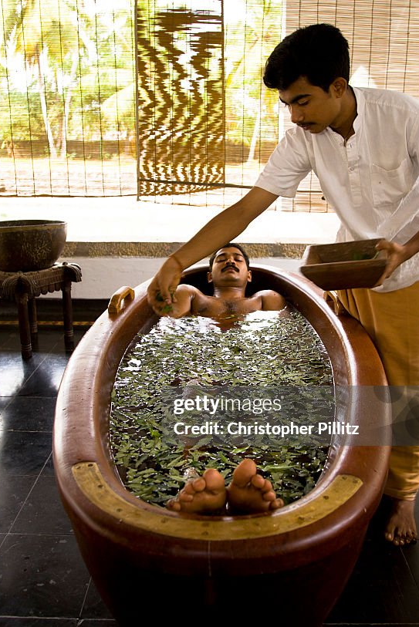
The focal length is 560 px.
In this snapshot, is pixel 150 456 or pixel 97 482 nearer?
pixel 97 482

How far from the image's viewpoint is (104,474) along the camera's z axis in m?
1.22

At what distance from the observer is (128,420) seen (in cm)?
167

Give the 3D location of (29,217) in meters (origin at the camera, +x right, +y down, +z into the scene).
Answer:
(-1.48, -0.80, 4.62)

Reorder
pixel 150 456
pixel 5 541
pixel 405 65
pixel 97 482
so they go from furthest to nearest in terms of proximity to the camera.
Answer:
pixel 405 65
pixel 5 541
pixel 150 456
pixel 97 482

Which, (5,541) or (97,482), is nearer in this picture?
(97,482)

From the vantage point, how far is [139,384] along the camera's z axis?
6.34 ft

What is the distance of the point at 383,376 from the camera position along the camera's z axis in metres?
1.64

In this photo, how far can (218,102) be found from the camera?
12.9 ft

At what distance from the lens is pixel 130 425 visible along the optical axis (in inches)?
65.1

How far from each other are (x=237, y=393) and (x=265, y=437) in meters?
0.31

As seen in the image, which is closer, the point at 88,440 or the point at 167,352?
the point at 88,440

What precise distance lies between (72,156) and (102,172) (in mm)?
255

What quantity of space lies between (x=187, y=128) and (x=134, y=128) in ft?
1.43

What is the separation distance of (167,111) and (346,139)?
248cm

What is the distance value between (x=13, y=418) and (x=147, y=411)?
3.97 feet

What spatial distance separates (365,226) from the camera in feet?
6.20

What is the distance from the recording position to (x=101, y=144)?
418 cm

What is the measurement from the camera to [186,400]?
1850 millimetres

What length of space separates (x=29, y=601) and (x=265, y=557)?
961 mm

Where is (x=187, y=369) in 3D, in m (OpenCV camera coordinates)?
(-0.08, 0.21, 2.11)

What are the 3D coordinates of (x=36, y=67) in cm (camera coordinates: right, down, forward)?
(-125, -179, 401)

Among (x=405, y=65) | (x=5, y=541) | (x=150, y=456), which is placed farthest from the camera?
(x=405, y=65)
